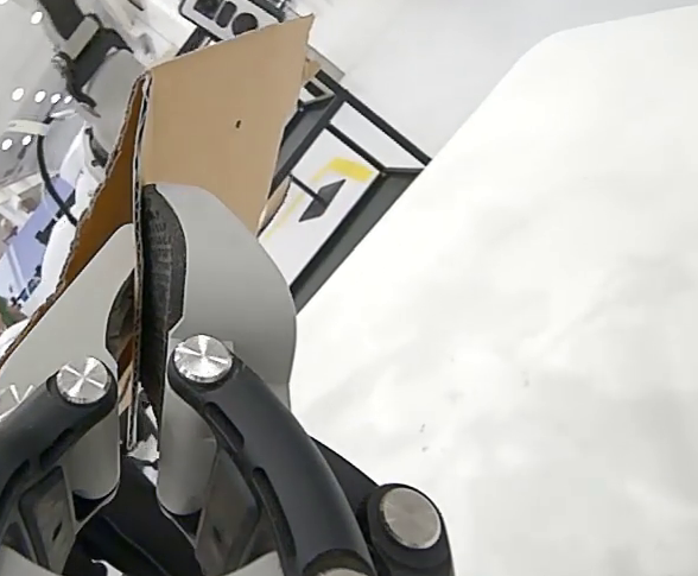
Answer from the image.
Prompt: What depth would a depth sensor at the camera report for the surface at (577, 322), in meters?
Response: 0.465 meters

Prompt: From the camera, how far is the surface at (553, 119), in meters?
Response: 0.646 meters

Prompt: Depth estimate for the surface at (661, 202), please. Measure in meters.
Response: 0.470 meters

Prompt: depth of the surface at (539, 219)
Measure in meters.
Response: 0.567 meters

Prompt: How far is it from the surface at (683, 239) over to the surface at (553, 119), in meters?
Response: 0.249 meters

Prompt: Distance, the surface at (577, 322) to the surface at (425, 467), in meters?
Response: 0.153 meters

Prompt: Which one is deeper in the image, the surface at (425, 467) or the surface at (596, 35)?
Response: the surface at (596, 35)

